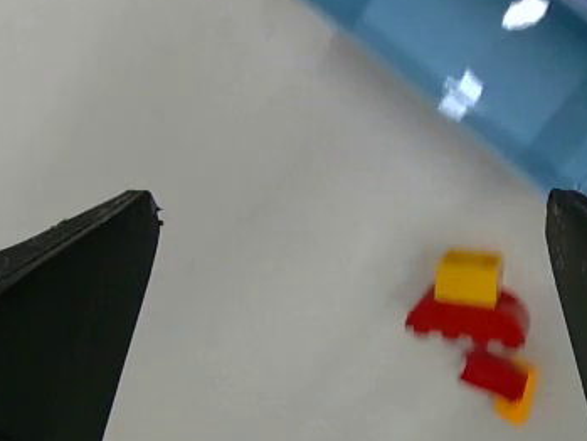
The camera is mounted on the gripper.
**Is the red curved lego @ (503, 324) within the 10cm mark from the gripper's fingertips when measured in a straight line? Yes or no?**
no

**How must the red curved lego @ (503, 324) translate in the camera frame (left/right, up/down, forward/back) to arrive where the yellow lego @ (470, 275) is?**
left: 1.7cm, up: 2.5cm, forward: 0.2cm

